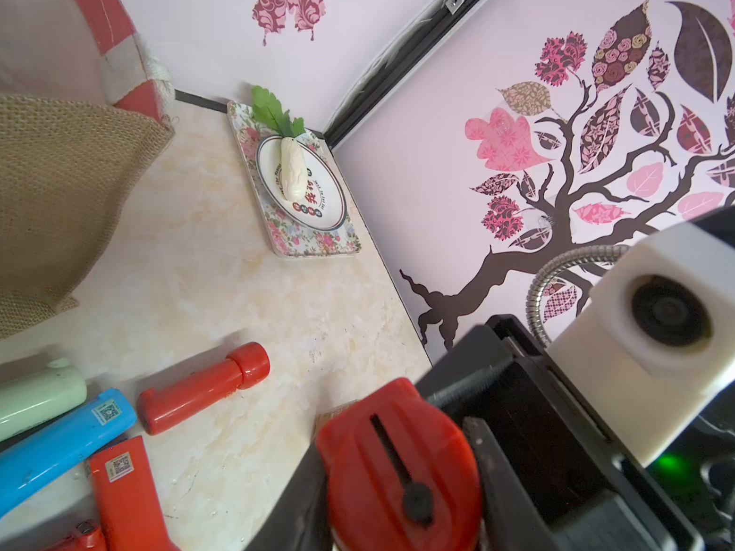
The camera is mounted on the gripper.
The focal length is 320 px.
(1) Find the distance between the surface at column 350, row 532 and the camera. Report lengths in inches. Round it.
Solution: around 3 in
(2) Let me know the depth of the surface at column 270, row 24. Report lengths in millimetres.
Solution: around 541 mm
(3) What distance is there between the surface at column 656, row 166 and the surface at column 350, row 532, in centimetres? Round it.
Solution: around 70 cm
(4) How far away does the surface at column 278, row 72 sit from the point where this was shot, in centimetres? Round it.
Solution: around 63 cm
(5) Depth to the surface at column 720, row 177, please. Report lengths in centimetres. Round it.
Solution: around 45 cm
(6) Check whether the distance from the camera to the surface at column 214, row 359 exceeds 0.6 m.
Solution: no
